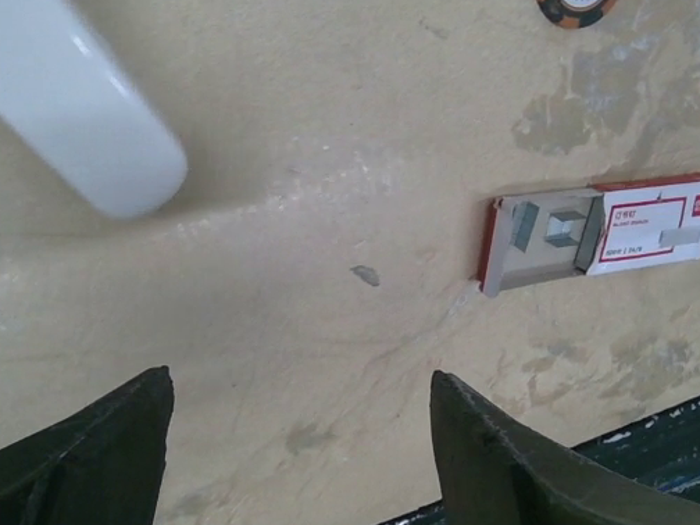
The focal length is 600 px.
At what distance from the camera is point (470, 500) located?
10.6cm

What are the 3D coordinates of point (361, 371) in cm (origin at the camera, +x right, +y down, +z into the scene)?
(0.5, 4.6, 25.3)

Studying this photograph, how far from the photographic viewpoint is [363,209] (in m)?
0.22

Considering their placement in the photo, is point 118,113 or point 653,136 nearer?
point 118,113

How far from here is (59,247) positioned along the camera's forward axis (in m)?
0.19

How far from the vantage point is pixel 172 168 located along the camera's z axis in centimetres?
15.3

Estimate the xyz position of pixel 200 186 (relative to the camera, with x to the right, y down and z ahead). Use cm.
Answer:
(-4.9, -2.5, 19.6)

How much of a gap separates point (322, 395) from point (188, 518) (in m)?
0.08

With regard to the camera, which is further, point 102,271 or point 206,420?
point 206,420

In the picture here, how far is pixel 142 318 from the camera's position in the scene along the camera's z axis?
0.675 feet

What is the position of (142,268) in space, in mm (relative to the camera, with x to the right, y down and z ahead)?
(-70, 2, 199)

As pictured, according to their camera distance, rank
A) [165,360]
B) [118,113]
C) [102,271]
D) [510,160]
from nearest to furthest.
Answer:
1. [118,113]
2. [102,271]
3. [165,360]
4. [510,160]

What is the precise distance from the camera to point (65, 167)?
14.0 cm

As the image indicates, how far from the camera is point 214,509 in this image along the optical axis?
25.2 cm

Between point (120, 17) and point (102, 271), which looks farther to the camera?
point (102, 271)

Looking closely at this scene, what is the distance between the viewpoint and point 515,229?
0.25 meters

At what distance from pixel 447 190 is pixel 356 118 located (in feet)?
0.16

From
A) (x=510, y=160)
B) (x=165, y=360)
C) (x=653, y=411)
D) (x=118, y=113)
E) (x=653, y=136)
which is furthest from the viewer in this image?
(x=653, y=411)

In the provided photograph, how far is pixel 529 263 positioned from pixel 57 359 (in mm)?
192

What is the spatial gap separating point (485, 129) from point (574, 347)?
0.13 metres

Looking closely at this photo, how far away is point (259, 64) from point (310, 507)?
19.6cm

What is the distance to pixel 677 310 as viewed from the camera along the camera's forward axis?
1.045 ft

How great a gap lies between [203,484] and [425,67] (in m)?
0.19
